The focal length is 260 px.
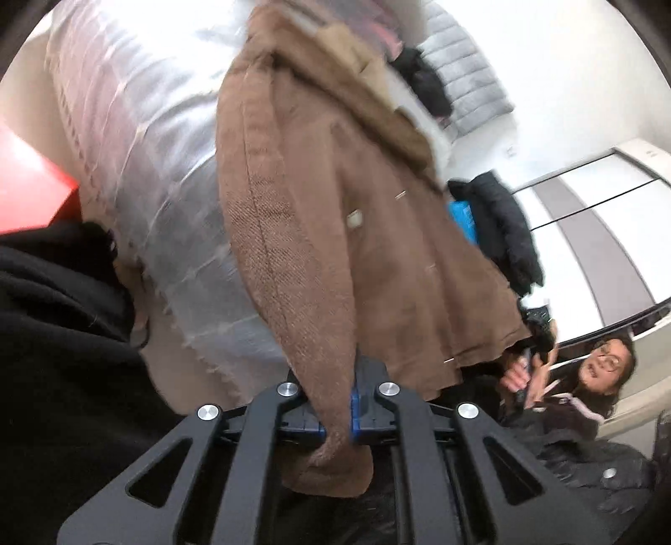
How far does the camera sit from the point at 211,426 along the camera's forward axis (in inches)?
2.53

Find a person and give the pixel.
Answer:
(587, 386)

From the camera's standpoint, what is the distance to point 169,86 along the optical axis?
14.9 centimetres

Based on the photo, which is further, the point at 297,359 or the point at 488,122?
the point at 488,122

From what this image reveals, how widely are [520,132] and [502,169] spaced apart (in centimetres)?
42.2

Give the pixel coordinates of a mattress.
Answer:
(139, 138)

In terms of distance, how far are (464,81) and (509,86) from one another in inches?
17.53

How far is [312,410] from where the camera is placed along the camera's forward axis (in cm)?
8.1

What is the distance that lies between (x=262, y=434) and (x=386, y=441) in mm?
40

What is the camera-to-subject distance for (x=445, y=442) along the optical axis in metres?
0.066

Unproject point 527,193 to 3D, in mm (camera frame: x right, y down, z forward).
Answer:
(1743, -734, 1744)

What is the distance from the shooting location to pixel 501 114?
4.823 feet

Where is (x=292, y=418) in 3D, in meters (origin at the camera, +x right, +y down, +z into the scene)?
(-0.013, 0.048, 0.077)

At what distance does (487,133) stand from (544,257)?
1.244 metres

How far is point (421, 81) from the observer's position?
1.147 m

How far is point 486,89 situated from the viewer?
139.1cm

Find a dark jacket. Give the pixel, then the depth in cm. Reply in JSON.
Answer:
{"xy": [503, 227], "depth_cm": 67.2}

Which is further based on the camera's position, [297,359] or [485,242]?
[485,242]

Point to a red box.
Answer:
(25, 185)

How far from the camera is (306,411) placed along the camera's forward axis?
81 mm

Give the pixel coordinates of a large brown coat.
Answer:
(336, 218)
